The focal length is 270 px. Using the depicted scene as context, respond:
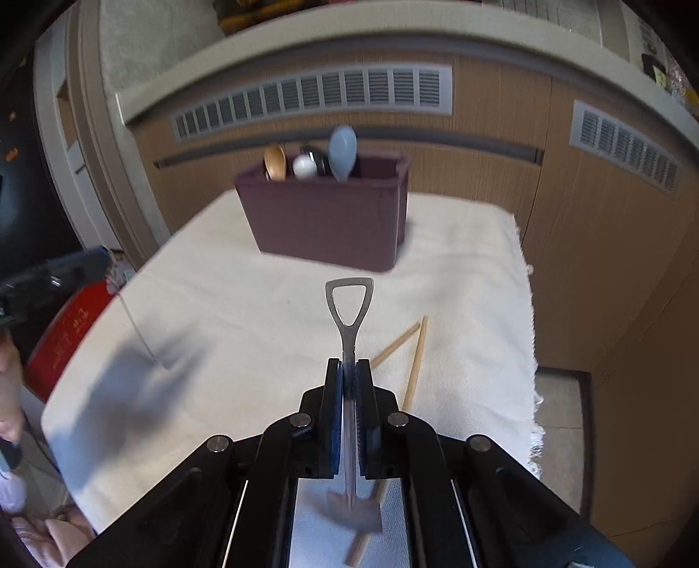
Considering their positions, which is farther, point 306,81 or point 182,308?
point 306,81

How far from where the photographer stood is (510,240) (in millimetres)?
295

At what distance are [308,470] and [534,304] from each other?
1.848ft

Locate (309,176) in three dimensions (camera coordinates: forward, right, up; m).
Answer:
(0.229, -0.036, 0.109)

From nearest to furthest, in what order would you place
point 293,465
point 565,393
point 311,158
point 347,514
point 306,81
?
point 293,465, point 347,514, point 311,158, point 306,81, point 565,393

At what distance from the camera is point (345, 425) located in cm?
11.7

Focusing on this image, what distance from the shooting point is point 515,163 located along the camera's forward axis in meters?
0.314

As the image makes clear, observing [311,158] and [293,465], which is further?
[311,158]

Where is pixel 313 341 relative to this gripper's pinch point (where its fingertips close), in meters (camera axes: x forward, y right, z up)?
(0.098, -0.031, -0.002)

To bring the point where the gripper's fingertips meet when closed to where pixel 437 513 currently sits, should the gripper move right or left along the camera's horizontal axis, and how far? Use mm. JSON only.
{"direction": "right", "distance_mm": 18}

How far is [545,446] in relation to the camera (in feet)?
1.620

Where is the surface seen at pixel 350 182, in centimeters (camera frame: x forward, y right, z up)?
(21.4, 0.2, 9.5)

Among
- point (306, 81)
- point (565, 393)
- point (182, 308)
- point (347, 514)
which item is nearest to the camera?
point (347, 514)

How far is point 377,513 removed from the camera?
12.4 cm

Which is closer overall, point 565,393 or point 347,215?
point 347,215

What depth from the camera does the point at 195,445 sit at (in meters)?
0.160

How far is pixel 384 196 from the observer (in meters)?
0.216

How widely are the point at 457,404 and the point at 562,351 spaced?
0.584m

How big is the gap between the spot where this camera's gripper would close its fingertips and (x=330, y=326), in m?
0.109

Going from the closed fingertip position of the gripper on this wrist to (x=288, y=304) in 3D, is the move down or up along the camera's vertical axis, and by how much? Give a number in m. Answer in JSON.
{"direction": "up", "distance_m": 0.028}

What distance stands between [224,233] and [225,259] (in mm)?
74

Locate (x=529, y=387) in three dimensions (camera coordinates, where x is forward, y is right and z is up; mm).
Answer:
(169, 142, -72)

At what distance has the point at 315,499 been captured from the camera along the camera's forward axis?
5.27 inches

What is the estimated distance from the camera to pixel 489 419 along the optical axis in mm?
155

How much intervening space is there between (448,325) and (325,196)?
15.7 cm

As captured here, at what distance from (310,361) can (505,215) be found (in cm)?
34.6

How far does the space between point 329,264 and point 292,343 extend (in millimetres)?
108
